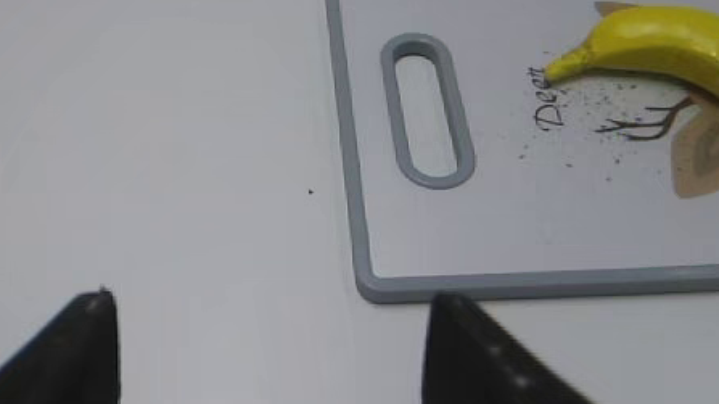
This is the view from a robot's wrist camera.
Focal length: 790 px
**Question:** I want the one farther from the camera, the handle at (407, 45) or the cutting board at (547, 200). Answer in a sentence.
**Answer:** Between the handle at (407, 45) and the cutting board at (547, 200), the more distant from the lens is the handle.

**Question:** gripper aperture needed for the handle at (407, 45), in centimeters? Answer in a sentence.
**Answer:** The handle at (407, 45) measures 3.9 cm across.

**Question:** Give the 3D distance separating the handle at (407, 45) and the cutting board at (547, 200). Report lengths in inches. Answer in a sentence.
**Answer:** The Euclidean distance from the handle at (407, 45) to the cutting board at (547, 200) measures 5.0 in.

